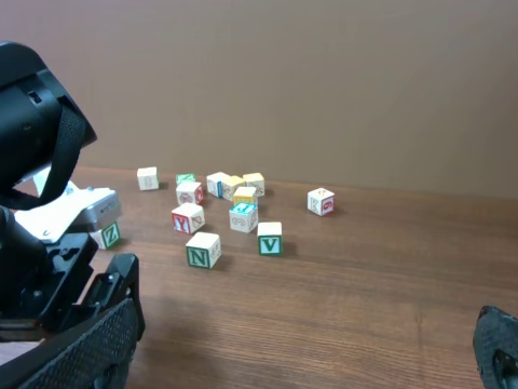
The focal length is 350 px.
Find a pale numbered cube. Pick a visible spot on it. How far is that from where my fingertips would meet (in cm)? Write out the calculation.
Where the fingertips would meet: at (305, 322), depth ≈ 9.5 cm
Pale numbered cube: at (188, 214), depth ≈ 47.5 cm
Ahead = object depth − fingertip depth = 47.5 − 9.5 = 38.0 cm
Right of the fingertips ≈ -16.0 cm
Down from the fingertips ≈ -0.7 cm
Straight-line distance = √(ahead² + right² + down²) = √(38.0² + (-16.0)² + (-0.7)²) = 41.2 cm
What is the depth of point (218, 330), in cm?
33.0
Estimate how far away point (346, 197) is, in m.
0.597
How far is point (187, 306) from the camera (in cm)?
35.7
